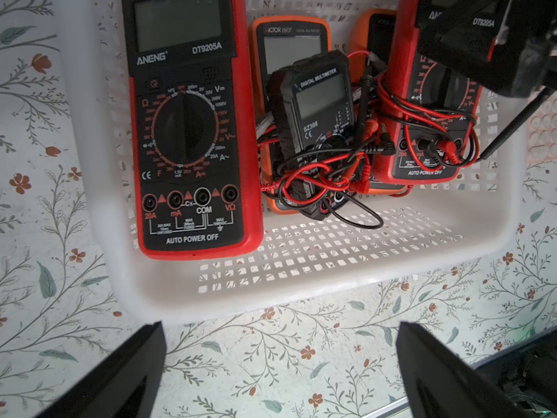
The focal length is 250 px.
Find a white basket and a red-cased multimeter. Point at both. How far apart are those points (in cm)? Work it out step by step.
White basket: pixel (454, 221), depth ≈ 27.8 cm
Red-cased multimeter: pixel (197, 188), depth ≈ 16.4 cm
Gap across the image ≈ 25.2 cm
Depth gap = 27.8 - 16.4 = 11.4 cm
Total distance = sqrt(gap across the image^2 + depth gap^2) = sqrt(25.2^2 + 11.4^2) = 27.7 cm
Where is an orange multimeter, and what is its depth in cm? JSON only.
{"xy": [286, 39], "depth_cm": 22.6}
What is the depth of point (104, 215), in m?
0.156
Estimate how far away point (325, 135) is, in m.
0.204
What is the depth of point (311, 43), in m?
0.232
